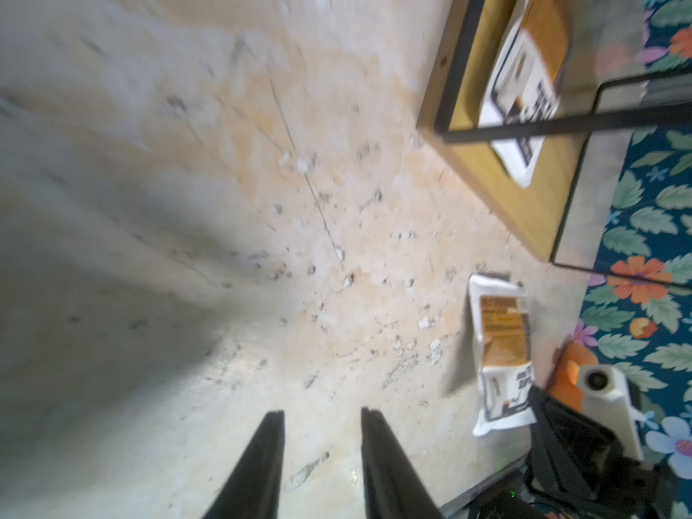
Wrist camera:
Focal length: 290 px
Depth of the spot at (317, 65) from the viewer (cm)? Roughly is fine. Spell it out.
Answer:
twelve centimetres
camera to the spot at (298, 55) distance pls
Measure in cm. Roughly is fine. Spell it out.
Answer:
twelve centimetres
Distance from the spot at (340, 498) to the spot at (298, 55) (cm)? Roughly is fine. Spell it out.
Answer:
twenty-two centimetres
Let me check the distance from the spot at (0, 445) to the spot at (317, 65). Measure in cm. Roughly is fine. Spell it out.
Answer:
sixteen centimetres
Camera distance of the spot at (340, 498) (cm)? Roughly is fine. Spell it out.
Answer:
eighteen centimetres
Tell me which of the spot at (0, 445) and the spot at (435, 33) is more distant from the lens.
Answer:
the spot at (435, 33)
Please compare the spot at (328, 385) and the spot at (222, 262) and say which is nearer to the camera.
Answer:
the spot at (222, 262)
